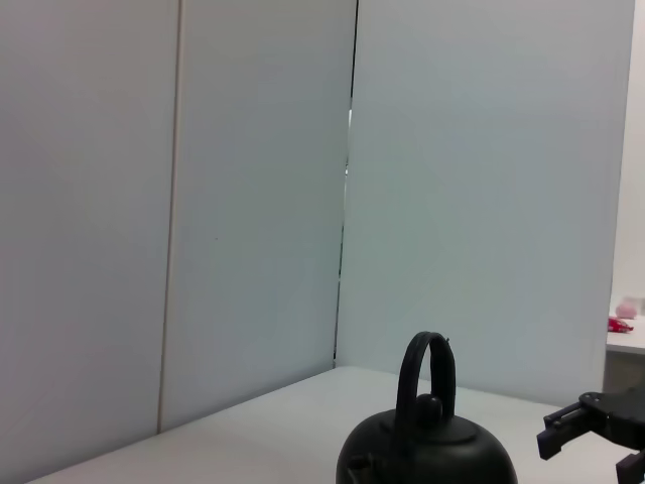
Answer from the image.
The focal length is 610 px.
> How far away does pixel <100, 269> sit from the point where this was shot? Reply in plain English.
I'd estimate 583 mm.
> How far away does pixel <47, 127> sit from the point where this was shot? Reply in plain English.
I'd estimate 524 mm.
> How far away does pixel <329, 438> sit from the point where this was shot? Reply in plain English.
I'd estimate 676 mm.
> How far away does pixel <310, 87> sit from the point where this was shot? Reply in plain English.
I'd estimate 881 mm.
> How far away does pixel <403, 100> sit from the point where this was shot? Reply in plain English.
I'd estimate 952 mm.
